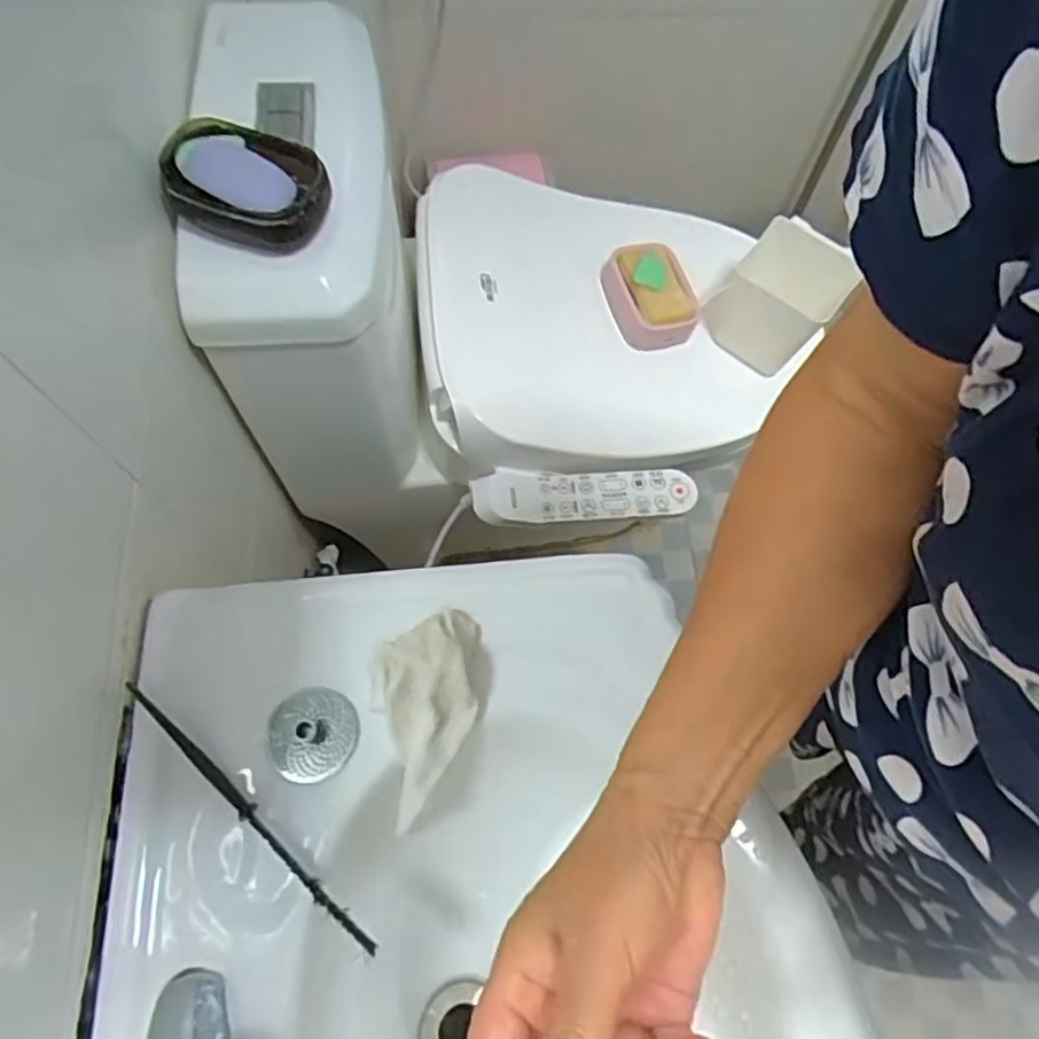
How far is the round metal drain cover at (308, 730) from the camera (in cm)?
44.0
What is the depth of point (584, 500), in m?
0.774
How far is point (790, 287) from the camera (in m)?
0.767
